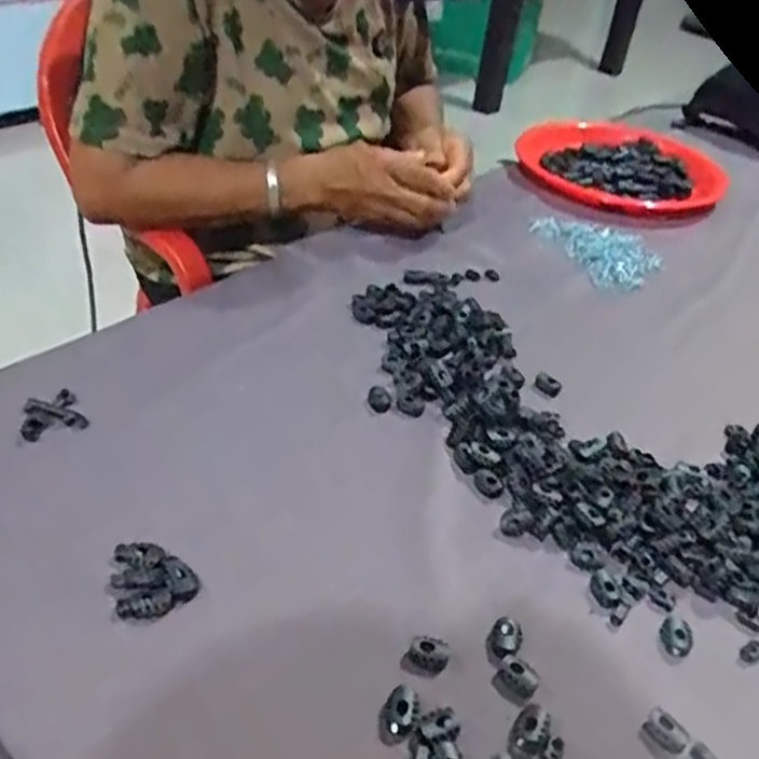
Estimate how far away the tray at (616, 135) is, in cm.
99.1
